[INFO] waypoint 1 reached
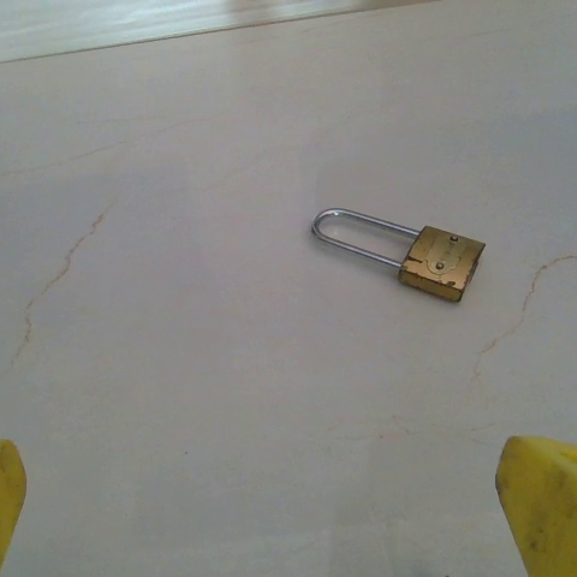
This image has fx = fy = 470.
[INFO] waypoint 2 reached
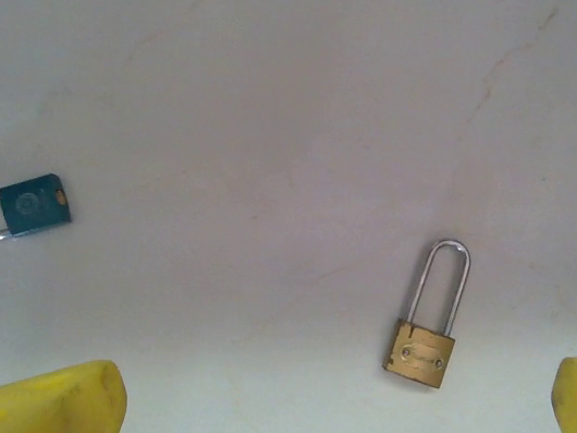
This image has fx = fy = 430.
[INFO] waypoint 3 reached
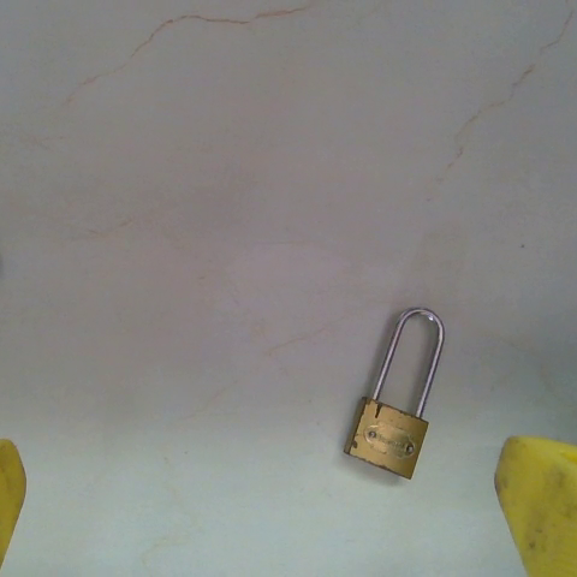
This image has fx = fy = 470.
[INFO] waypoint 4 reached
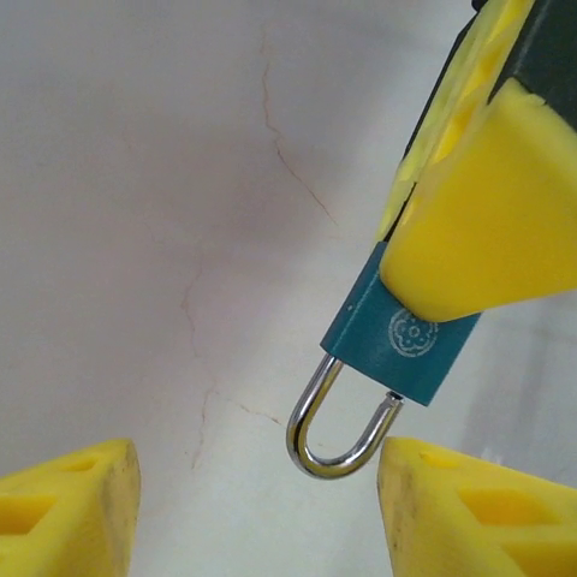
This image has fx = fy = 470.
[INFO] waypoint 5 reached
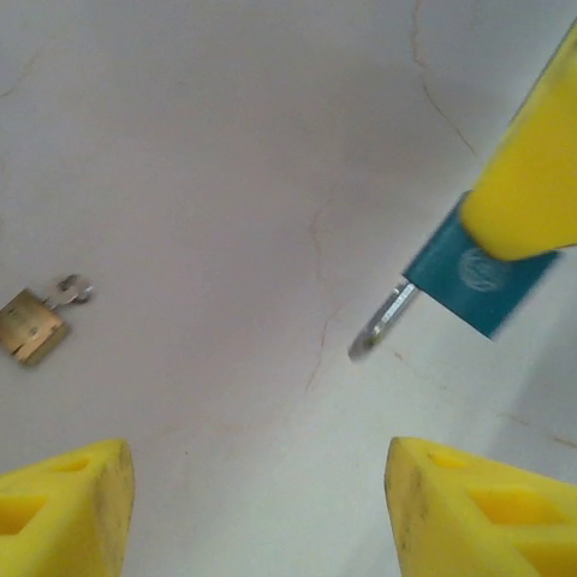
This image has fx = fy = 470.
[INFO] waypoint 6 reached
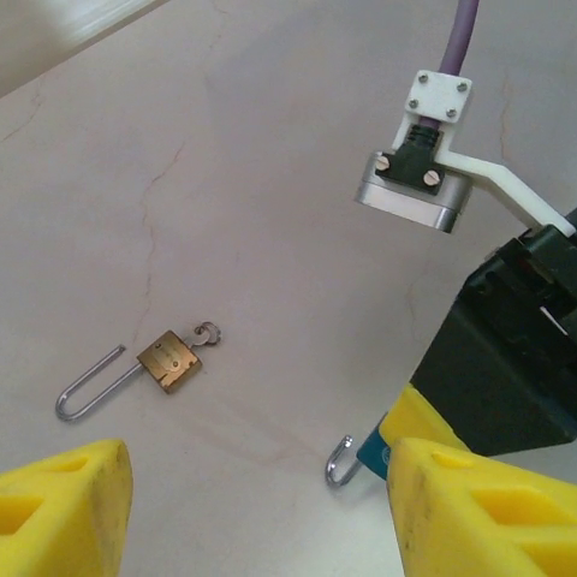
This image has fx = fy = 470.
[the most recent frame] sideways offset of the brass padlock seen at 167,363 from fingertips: 0.049 meters to the left.
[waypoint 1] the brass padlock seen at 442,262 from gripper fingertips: 0.130 meters.
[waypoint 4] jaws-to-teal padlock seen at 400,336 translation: 0.028 meters to the right; 0.023 meters up; 0.010 meters forward.
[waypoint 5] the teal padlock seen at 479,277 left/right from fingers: 0.049 meters to the right.
